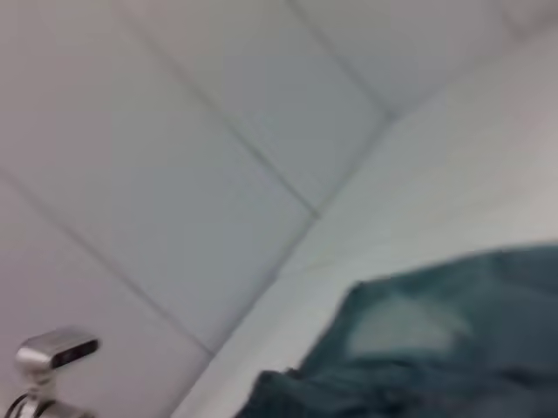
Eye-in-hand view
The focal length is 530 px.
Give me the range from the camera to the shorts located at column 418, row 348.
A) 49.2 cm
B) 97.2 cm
A
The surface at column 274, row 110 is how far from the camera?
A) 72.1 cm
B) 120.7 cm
B
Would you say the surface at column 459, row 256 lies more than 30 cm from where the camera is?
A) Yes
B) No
A
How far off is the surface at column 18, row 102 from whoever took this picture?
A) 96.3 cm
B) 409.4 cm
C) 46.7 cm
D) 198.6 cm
A
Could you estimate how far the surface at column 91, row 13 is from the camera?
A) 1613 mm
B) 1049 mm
B
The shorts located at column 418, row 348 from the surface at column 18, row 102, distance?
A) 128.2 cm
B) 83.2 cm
B
